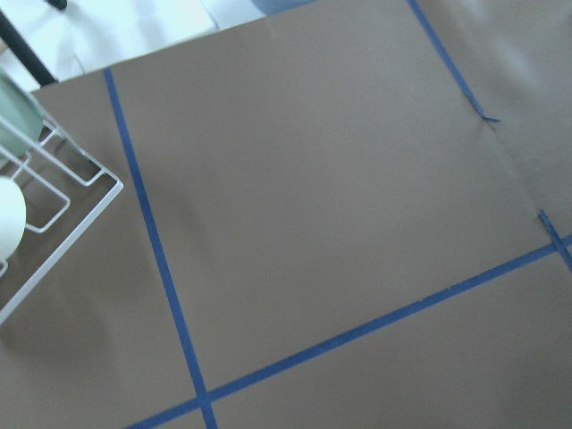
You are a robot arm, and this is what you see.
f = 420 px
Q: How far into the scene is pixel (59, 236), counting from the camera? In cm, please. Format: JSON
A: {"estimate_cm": 44.3}
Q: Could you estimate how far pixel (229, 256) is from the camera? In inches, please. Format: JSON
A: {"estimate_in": 17.3}
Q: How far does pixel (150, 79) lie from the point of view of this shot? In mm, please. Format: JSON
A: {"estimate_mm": 509}
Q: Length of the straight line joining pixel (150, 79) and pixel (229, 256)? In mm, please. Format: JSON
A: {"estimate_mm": 245}
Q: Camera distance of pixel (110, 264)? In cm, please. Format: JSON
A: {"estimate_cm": 43.7}
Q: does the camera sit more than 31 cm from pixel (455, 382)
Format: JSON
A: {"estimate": true}
